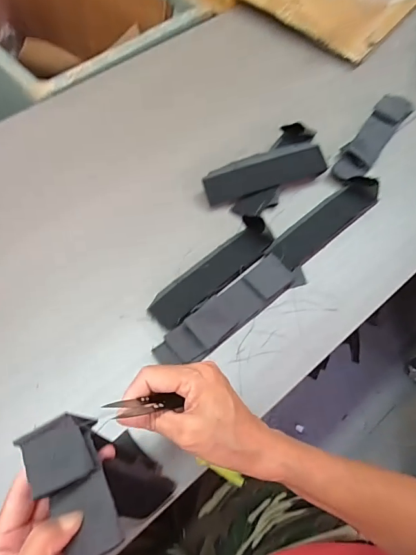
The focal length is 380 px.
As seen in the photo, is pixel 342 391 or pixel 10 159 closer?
pixel 10 159

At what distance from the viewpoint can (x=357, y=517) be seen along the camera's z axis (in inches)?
11.09

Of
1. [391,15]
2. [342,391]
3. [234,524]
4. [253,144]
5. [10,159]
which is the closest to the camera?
[234,524]

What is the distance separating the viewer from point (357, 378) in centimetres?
114.0

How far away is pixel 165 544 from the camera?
0.471 metres

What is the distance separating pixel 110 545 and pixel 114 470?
0.055 metres

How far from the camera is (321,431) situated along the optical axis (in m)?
1.101

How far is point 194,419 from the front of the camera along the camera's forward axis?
0.871 ft

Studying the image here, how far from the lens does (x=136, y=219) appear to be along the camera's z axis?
633mm

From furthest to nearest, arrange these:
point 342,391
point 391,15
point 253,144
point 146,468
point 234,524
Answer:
1. point 342,391
2. point 391,15
3. point 253,144
4. point 234,524
5. point 146,468

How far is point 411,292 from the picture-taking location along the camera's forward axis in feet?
3.950

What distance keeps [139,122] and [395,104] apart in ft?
1.352

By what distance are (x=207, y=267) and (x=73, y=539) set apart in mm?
321

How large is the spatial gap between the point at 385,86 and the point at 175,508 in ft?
2.497

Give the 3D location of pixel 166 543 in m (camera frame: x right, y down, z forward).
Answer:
(-0.055, 0.356, 0.473)

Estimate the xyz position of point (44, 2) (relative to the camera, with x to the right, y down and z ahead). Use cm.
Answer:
(-48.8, -81.3, 119.1)

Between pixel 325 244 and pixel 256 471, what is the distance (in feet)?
1.125

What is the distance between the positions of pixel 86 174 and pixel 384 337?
0.990 meters

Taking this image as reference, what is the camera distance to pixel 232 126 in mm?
629

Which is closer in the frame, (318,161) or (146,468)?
(146,468)

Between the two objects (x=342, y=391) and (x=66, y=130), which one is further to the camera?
(x=342, y=391)

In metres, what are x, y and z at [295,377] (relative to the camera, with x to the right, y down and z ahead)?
(0.104, 0.121, 0.442)

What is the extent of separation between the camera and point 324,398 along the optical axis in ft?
3.712
